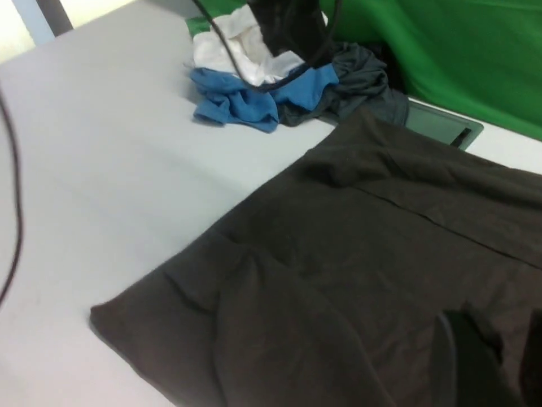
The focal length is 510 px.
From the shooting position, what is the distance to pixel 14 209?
0.724m

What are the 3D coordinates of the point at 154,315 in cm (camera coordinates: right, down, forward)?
(-12.5, 12.1, 56.3)

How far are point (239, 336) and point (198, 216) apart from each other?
0.194 m

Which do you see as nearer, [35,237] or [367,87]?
[35,237]

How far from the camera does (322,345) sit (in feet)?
1.682

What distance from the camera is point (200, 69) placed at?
0.833m

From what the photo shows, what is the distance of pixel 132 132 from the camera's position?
823mm

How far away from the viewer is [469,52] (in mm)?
701

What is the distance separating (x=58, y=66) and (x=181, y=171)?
434 millimetres

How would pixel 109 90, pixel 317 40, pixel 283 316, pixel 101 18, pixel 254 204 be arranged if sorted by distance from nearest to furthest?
pixel 317 40 < pixel 283 316 < pixel 254 204 < pixel 109 90 < pixel 101 18

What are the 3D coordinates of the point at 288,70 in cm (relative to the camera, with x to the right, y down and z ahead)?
(2.8, -20.6, 80.0)

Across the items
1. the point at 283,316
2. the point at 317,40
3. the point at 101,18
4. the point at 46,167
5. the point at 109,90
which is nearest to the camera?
the point at 317,40

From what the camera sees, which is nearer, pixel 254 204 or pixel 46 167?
pixel 254 204

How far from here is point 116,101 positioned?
0.894 meters

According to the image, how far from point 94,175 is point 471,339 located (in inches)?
28.70

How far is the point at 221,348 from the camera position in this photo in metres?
0.523

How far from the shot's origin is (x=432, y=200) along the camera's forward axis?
637mm

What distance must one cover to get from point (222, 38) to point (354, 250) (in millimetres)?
450

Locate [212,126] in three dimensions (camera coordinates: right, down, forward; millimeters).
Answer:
(-90, -119, 808)

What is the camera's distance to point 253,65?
32.64 inches

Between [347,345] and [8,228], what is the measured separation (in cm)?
47.3

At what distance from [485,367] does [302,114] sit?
0.716m

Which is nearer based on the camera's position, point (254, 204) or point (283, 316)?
point (283, 316)
